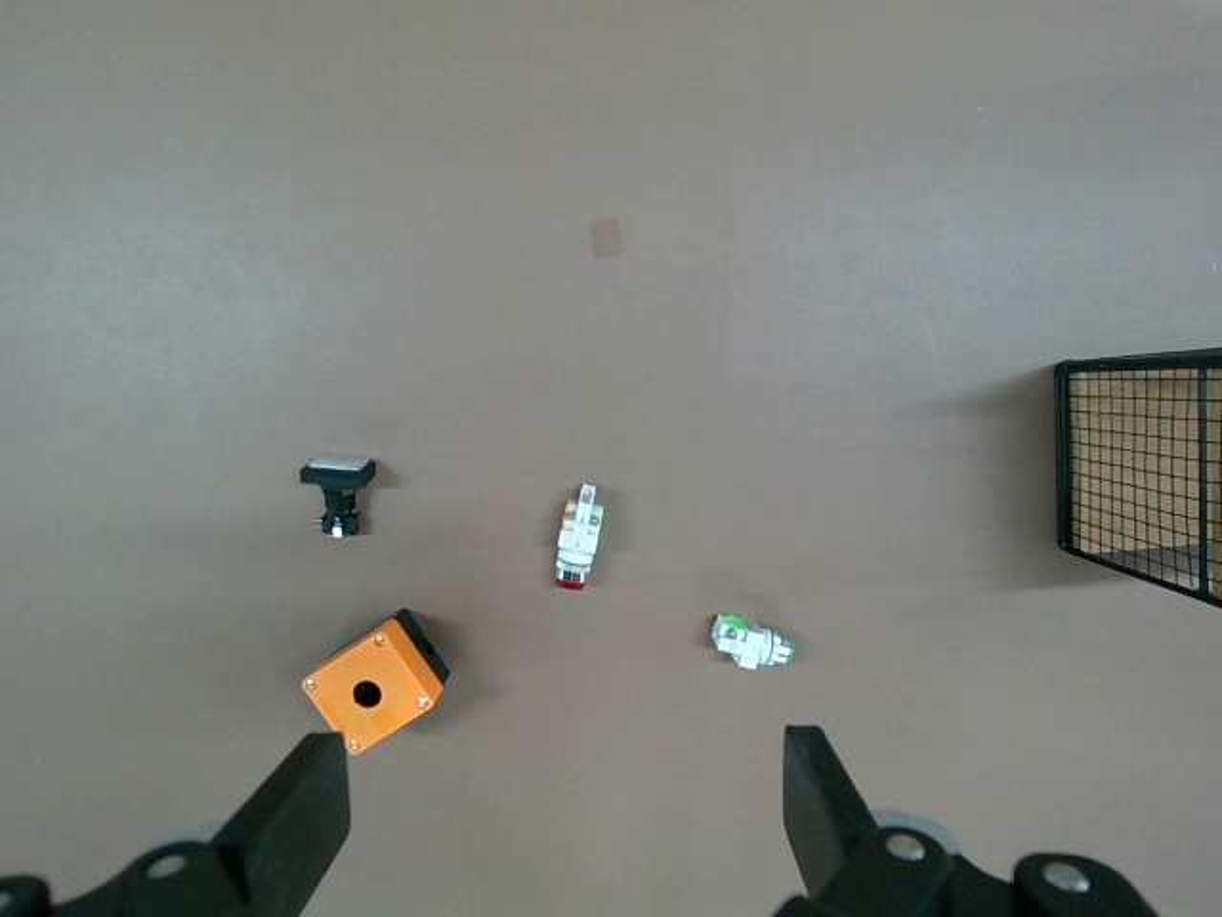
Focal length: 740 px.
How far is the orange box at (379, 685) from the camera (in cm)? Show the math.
Actual size ≈ 7.3 cm
Edge pixels: (352, 645), (405, 724)
Apparent size = √((405 - 352)² + (724 - 645)²) = 95 px
Depth = focal length × actual size / apparent size = 740 × 7.3 / 95 = 56.9 cm
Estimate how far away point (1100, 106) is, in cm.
57.8
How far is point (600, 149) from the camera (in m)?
0.578
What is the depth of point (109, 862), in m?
0.642
